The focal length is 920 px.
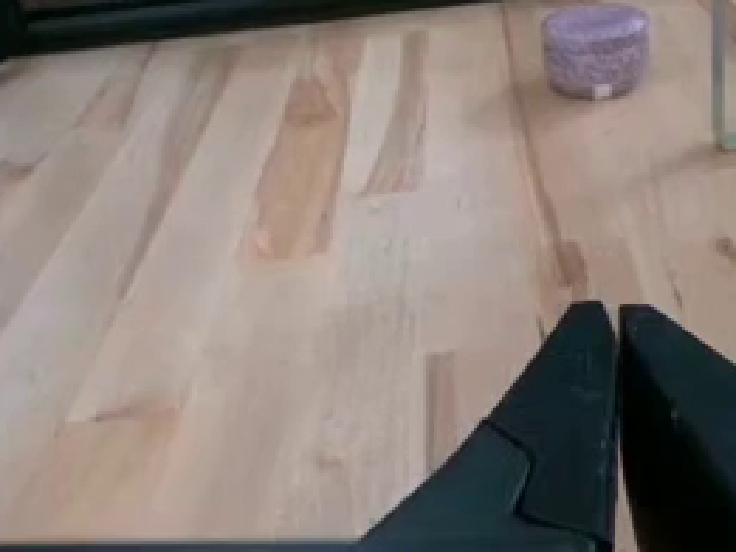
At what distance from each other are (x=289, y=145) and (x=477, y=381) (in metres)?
0.232

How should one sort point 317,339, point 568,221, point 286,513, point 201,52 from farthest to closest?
point 201,52, point 568,221, point 317,339, point 286,513

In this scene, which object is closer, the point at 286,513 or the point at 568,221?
the point at 286,513

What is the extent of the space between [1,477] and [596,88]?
0.338 m

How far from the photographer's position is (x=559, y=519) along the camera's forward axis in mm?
60

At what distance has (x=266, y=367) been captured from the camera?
1.184 feet

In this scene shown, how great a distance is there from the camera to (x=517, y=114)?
0.503 metres

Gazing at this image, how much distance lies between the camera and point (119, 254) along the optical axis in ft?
1.484

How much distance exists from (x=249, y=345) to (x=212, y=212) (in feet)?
0.380

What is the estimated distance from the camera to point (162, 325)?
1.304 feet

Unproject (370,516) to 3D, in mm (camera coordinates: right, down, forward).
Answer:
(2, 73, 291)

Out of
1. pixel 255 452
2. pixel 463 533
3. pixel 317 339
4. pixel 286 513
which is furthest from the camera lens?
pixel 317 339

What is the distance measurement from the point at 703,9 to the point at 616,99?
0.153m

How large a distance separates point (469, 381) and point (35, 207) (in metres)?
0.279

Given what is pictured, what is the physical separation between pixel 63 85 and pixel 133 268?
0.272 meters

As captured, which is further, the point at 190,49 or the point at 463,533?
the point at 190,49

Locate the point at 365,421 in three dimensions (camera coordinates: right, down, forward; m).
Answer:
(0.001, 0.049, 0.326)

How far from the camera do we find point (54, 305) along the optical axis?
0.425 meters

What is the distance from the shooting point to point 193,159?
0.525 metres

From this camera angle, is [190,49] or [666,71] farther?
[190,49]

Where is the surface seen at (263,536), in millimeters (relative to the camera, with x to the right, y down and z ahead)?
(-29, 78, 294)

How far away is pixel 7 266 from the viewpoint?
46.1 centimetres

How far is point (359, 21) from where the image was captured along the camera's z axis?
67.2 centimetres
